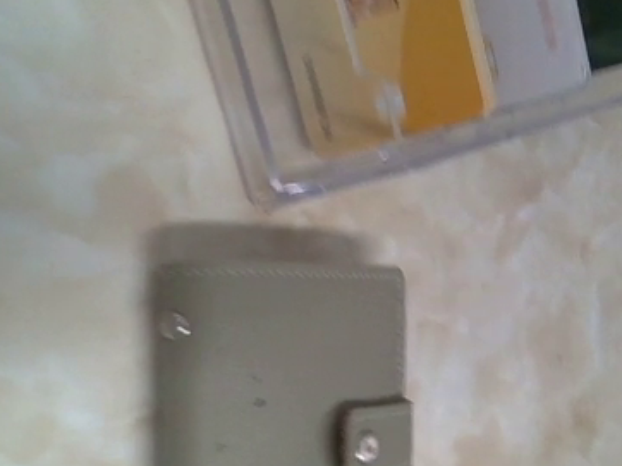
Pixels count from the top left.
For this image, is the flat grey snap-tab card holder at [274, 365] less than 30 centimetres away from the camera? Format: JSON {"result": true}
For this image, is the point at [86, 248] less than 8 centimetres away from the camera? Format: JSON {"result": false}
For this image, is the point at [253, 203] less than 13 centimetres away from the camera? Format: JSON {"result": false}
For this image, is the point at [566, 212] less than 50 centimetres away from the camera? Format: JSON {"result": true}
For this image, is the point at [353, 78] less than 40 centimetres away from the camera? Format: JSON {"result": true}
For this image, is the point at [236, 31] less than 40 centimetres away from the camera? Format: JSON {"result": true}
